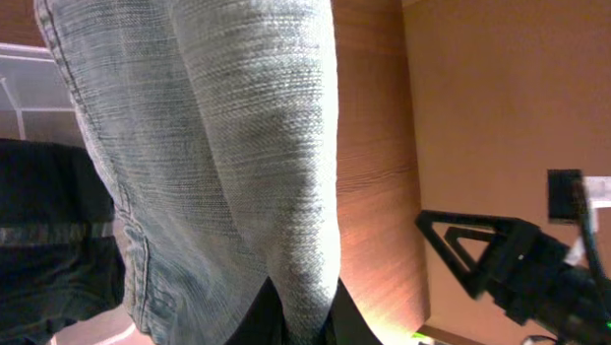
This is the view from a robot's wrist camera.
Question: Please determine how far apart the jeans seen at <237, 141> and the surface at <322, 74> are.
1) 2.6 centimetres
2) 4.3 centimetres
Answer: 1

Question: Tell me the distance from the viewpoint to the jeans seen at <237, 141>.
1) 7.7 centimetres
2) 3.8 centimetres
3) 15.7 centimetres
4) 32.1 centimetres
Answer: 1

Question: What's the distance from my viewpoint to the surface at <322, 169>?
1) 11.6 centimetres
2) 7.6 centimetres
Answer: 2

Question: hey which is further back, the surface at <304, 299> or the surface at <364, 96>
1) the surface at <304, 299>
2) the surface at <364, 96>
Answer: 2

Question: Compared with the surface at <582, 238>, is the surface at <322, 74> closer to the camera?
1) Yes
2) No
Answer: 1

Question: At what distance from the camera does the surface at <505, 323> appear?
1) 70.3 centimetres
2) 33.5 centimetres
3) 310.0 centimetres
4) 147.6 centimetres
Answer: 1

